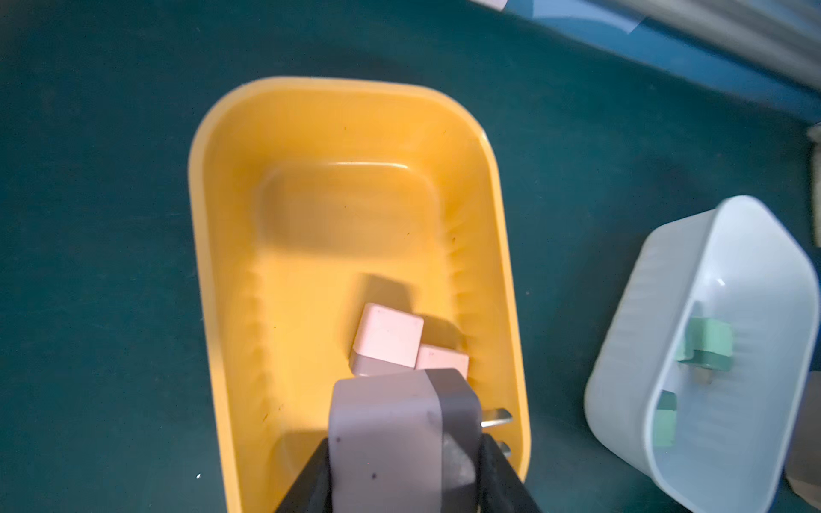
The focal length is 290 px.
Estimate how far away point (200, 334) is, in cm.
18.4
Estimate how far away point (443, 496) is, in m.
0.08
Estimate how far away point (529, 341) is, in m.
0.25
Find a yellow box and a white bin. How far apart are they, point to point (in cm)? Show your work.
Yellow box: pixel (346, 196), depth ≈ 20.8 cm
White bin: pixel (722, 266), depth ≈ 30.5 cm
Difference across the image ≈ 38.3 cm
Depth difference = 30.5 - 20.8 = 9.7 cm
Straight-line distance = sqrt(difference across the image^2 + depth difference^2) = sqrt(38.3^2 + 9.7^2) = 39.5 cm
